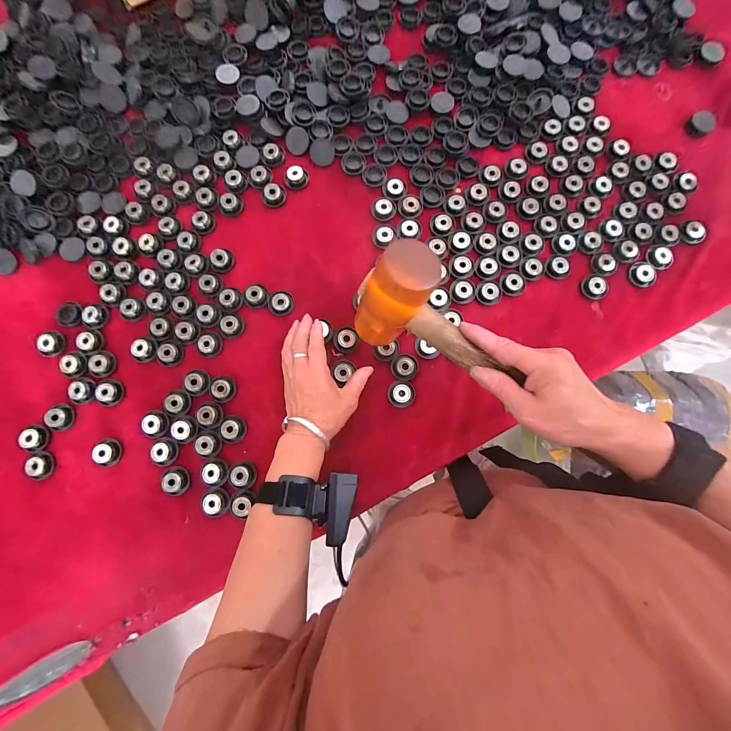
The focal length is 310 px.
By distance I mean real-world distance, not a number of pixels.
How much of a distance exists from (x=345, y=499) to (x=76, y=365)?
377 millimetres

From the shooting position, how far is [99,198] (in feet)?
1.375

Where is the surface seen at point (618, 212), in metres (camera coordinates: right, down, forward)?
(0.341, -0.206, 0.414)

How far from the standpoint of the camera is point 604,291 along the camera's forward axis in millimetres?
396

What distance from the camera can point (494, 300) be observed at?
398 mm

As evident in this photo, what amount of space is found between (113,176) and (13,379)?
11.82 inches

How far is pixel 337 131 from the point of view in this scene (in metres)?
0.430

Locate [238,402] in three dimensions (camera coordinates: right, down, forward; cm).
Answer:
(-16.1, 4.6, 38.8)

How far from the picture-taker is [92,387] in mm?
386

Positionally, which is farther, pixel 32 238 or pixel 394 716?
pixel 32 238

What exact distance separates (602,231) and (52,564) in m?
0.824

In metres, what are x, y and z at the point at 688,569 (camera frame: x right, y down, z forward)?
(0.163, 0.103, 0.155)

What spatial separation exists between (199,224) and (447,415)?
16.19 inches

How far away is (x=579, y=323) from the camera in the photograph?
39.9 centimetres

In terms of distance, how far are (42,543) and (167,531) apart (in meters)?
0.165

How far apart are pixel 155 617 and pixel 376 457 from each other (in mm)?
318

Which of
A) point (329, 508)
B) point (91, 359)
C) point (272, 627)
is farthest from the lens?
point (91, 359)

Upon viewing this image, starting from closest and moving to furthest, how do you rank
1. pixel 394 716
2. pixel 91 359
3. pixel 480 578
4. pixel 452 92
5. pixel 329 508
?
pixel 394 716
pixel 480 578
pixel 329 508
pixel 91 359
pixel 452 92

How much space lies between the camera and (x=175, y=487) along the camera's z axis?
1.192 ft

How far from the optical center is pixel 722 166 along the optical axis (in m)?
0.428

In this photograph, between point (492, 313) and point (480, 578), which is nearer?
point (480, 578)

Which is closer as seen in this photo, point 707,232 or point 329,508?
point 329,508

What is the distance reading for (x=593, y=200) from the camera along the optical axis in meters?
0.414
